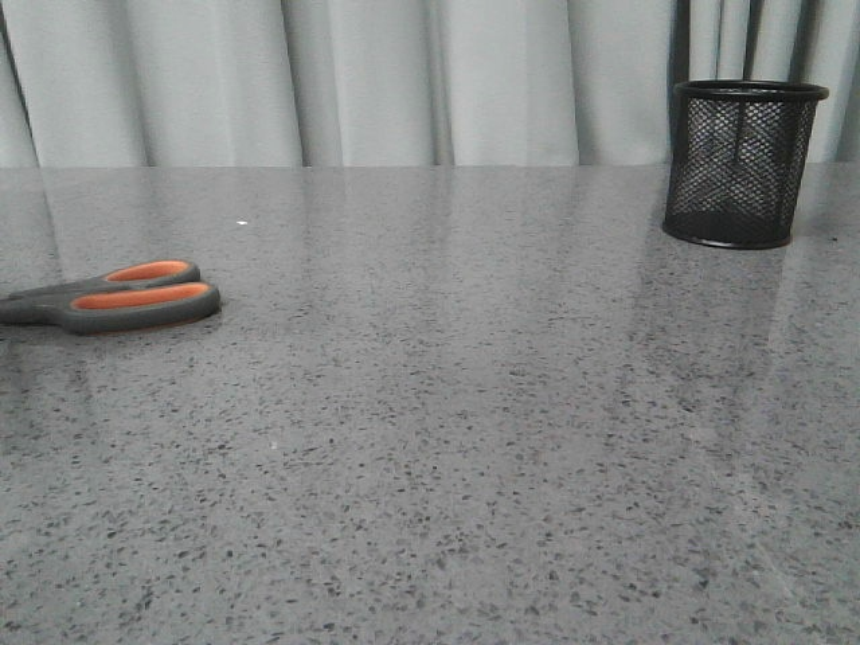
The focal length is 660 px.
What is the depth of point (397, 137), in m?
0.67
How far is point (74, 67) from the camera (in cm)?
63.4
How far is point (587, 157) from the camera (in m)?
0.72
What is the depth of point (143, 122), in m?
0.69
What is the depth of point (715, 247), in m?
0.43
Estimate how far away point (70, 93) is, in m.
0.64
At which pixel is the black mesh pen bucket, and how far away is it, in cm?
(739, 187), 41.1 cm
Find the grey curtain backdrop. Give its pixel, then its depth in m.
(230, 82), 0.639 m
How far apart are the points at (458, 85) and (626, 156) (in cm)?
19.7
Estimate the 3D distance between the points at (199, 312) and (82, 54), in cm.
45.0
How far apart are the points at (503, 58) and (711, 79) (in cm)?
21.1
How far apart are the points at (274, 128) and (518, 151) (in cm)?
24.4
